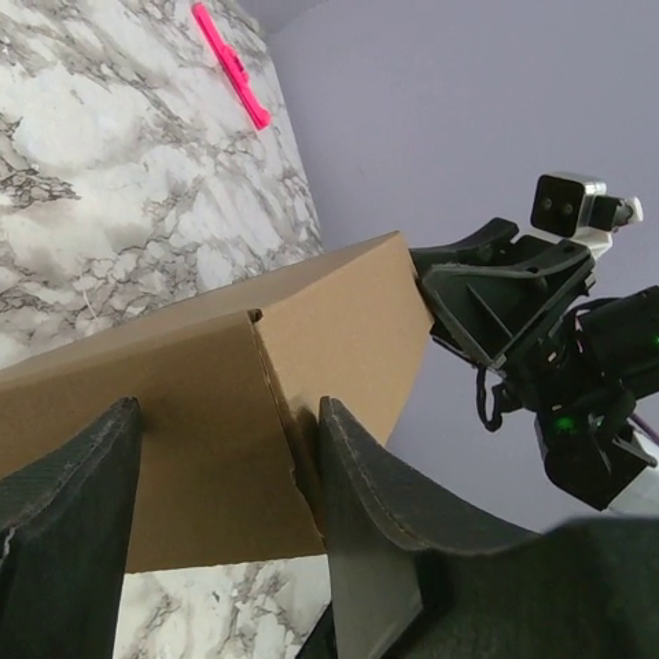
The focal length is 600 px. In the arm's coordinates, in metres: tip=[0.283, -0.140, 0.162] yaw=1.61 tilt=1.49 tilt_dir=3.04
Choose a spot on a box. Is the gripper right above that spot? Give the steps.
Box: at (229, 360)
Going straight down, the gripper lands at: (225, 411)
Error right in the image ≈ -0.013 m
Error up in the image ≈ 0.007 m
Image right, in the arm's axes = (cos(yaw), sin(yaw)) = (cos(1.61), sin(1.61)) = (-0.039, 0.999)
Image up, in the arm's axes = (-sin(yaw), cos(yaw)) = (-0.999, -0.039)
Move = error right × image right + error up × image up = -0.013 × (-0.039, 0.999) + 0.007 × (-0.999, -0.039) = (-0.006, -0.013) m
Goal = tip + move = (0.283, -0.140) + (-0.006, -0.013) = (0.277, -0.153) m
Distance to move = √((-0.006)² + (-0.013)²) = 0.014 m
Lined up (within 0.02 m)? 0.014 < 0.02, so yes
